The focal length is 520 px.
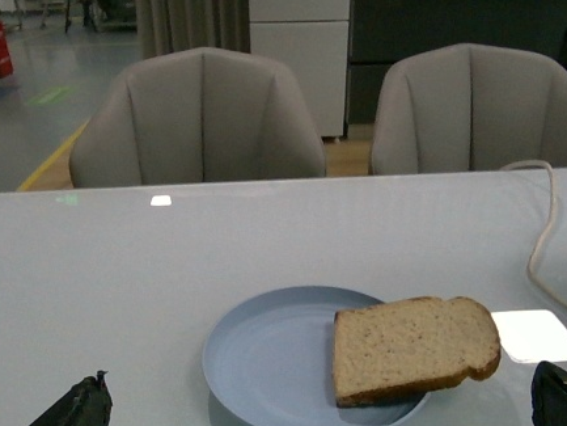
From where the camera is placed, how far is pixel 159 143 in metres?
1.019

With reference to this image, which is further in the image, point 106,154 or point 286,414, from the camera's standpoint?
point 106,154

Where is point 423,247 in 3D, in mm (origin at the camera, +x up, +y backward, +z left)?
(-44, -666, -176)

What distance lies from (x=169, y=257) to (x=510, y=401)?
41.4cm

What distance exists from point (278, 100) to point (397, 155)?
0.241 m

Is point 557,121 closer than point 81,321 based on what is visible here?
No

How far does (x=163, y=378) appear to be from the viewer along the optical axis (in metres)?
0.453

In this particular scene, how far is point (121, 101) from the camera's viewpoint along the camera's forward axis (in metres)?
0.999

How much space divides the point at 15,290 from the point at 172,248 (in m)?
0.194

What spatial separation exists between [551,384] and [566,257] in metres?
0.613

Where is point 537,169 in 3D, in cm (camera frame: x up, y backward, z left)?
(7.1, -89.7, -42.3)

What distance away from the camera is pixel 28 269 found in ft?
2.075

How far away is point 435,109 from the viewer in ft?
3.334

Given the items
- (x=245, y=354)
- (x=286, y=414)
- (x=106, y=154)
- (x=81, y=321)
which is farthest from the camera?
(x=106, y=154)

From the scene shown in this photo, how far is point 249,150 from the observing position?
1.011m

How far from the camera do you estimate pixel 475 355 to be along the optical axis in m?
0.399

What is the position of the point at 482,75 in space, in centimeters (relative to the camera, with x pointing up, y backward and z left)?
(26.2, -104.4, -38.1)

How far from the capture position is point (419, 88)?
1017mm

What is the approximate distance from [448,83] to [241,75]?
0.393 m

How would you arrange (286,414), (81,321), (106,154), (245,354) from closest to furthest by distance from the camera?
(286,414), (245,354), (81,321), (106,154)

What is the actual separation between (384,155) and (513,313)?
460 millimetres

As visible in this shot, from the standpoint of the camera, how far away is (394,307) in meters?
0.470

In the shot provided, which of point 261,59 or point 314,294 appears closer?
point 314,294
